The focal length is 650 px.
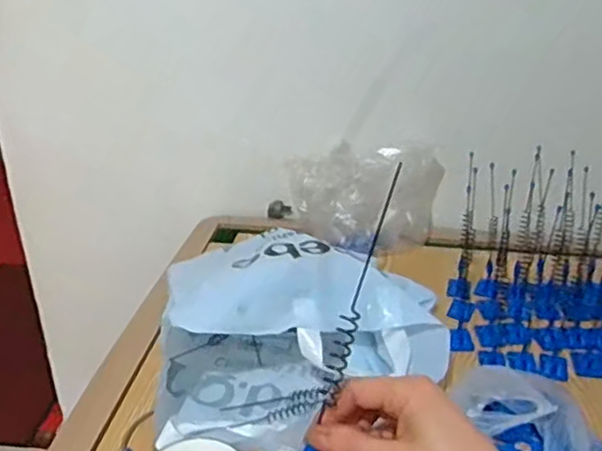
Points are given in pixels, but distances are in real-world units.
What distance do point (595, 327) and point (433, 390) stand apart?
0.66 metres

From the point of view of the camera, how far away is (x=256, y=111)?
133.0 cm

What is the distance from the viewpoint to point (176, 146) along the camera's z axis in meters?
1.38

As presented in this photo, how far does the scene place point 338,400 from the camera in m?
0.40

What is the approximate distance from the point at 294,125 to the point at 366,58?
0.628 feet

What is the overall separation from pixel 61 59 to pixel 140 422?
850 millimetres

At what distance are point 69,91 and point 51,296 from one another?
45.9cm

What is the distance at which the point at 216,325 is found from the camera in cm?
73.9

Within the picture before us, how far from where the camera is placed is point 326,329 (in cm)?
78.6

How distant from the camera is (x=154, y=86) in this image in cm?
136.5

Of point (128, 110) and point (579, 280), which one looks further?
point (128, 110)

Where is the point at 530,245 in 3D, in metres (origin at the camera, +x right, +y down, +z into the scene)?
(0.340, 0.029, 0.995)

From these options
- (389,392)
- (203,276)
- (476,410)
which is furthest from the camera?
(203,276)

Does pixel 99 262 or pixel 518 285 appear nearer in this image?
pixel 518 285

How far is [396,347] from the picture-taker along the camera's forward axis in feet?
2.69

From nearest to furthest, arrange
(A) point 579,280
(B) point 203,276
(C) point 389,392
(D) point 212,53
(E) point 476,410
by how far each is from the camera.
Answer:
(C) point 389,392
(E) point 476,410
(B) point 203,276
(A) point 579,280
(D) point 212,53

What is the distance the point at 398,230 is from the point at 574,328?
0.33 metres

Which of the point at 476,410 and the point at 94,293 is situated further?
the point at 94,293

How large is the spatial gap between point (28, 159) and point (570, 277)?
43.95 inches

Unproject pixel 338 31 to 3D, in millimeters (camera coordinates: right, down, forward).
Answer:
(72, -381, 1267)

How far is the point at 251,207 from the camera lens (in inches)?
52.36

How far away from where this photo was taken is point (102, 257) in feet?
4.67

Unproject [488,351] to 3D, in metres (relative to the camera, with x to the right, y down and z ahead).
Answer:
(0.251, 0.170, 0.905)
